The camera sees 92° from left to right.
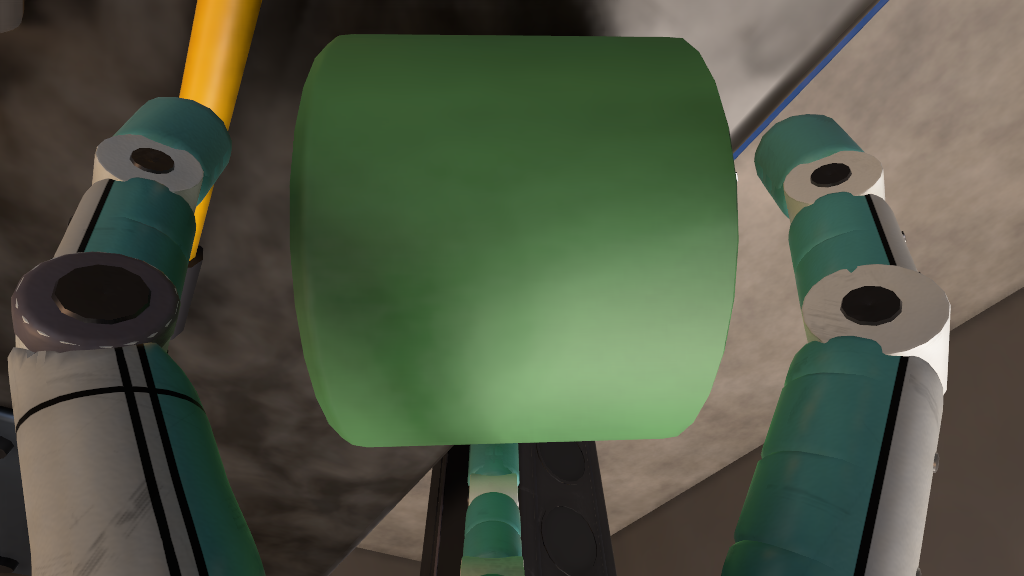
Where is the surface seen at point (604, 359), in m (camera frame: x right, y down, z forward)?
(0.019, 0.015, 0.101)

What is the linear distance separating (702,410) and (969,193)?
935 mm

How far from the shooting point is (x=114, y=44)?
0.536 ft

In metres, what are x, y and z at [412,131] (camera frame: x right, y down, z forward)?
(-0.019, -0.030, 0.095)

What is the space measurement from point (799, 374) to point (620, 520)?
243.2 cm

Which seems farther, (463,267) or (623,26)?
(623,26)

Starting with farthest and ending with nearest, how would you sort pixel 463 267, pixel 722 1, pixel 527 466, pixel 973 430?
pixel 973 430 → pixel 527 466 → pixel 722 1 → pixel 463 267

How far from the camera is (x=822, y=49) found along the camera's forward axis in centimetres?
16.9

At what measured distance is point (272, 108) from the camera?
0.178 metres

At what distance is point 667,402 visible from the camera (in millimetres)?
110

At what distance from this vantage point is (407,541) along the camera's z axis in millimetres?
2329

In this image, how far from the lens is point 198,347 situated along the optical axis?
0.842 ft

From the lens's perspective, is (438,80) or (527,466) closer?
(438,80)

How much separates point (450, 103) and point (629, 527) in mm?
2474

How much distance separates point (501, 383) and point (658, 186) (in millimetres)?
50

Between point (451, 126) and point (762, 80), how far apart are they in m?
0.133

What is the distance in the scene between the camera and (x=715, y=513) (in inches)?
74.34

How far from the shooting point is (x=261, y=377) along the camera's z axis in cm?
27.2

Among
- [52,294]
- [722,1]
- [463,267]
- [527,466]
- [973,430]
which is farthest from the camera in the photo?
[973,430]

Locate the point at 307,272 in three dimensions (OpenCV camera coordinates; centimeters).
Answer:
(-3.8, -0.3, 9.2)

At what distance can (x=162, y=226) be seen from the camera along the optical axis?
7.0cm

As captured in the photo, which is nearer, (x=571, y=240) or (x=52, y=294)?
(x=52, y=294)

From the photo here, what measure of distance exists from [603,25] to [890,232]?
12.3 cm
